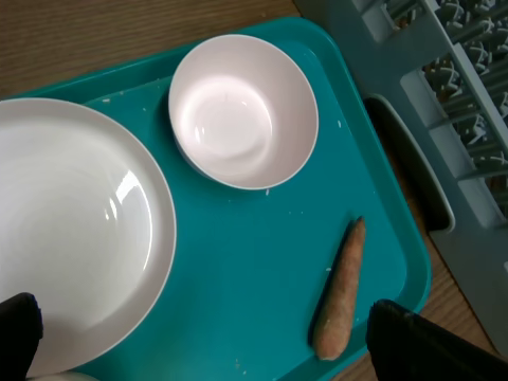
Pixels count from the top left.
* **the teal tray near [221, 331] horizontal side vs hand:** right
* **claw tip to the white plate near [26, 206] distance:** 19.9 cm
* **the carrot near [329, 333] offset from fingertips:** right by 10.3 cm, down by 15.6 cm, forward by 13.0 cm
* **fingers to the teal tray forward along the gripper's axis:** 13.0 cm
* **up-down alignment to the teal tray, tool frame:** down by 15.4 cm
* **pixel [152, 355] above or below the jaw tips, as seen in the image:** below
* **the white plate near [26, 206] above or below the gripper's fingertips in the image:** above
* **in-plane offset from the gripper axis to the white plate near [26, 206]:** left by 12.8 cm, down by 4.6 cm
